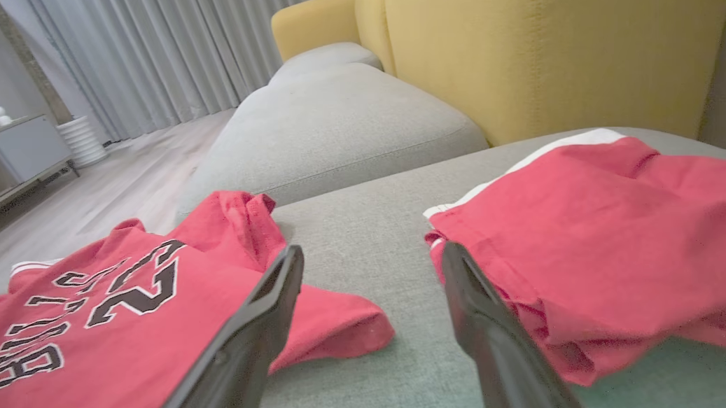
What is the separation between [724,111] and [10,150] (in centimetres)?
312.7

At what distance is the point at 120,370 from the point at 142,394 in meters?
0.037

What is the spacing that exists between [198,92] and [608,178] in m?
3.776

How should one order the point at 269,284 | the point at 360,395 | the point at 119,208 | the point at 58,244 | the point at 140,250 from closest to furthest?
1. the point at 269,284
2. the point at 360,395
3. the point at 140,250
4. the point at 58,244
5. the point at 119,208

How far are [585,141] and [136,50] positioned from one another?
3.901m

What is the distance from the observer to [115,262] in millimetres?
356

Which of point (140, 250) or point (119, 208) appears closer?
point (140, 250)

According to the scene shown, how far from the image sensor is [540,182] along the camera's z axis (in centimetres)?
21.6

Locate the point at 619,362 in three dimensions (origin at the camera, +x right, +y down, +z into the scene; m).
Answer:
(0.097, 0.060, 0.123)

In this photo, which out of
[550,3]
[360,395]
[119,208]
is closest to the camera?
[360,395]

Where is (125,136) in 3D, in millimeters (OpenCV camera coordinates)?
(-2355, -673, 3467)

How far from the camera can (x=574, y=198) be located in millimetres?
194

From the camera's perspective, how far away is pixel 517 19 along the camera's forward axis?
1.539 feet

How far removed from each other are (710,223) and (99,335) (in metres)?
0.363

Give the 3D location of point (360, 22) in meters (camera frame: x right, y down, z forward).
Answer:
(-0.017, -1.136, 2.229)

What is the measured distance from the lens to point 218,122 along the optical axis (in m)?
2.978

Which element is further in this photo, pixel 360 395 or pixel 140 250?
pixel 140 250

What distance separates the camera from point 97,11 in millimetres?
3016

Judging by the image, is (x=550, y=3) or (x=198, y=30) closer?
(x=550, y=3)

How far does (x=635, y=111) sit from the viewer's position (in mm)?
493

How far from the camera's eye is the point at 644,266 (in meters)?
0.142

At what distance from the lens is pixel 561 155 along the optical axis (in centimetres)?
22.5

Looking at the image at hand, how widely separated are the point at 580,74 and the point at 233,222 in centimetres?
47.7
